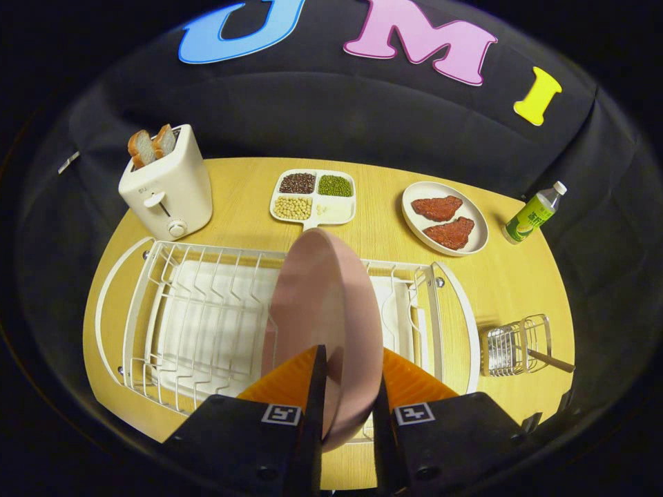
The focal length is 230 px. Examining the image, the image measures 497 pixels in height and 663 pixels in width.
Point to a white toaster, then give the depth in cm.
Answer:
(168, 186), 24.3 cm

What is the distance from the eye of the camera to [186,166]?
0.25m

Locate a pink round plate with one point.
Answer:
[320,304]

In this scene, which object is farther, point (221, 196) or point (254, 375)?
point (221, 196)

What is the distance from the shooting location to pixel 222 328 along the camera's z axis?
0.26 meters

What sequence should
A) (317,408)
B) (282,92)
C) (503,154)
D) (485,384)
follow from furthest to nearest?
(503,154) > (282,92) > (485,384) > (317,408)

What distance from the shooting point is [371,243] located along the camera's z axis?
37.7cm

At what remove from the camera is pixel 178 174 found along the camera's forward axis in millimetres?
243

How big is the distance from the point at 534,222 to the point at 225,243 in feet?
2.03

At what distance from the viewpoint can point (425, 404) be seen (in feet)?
0.19

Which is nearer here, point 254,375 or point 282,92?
point 254,375

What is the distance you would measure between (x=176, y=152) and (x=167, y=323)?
28.6cm

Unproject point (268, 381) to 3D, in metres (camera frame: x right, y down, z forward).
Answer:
(-0.033, 0.074, 0.090)

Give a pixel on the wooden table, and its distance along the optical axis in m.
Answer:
(517, 276), 0.360 m

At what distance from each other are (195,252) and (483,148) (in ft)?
2.49

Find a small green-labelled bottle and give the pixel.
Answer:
(532, 214)

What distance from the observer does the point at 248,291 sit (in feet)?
0.98

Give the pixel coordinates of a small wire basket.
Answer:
(516, 345)

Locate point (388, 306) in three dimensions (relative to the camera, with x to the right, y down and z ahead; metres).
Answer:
(0.080, 0.095, 0.303)

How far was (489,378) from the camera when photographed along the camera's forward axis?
0.767ft

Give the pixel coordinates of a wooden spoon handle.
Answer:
(552, 360)

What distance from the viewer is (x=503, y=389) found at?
8.53 inches

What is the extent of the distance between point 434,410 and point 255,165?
565mm
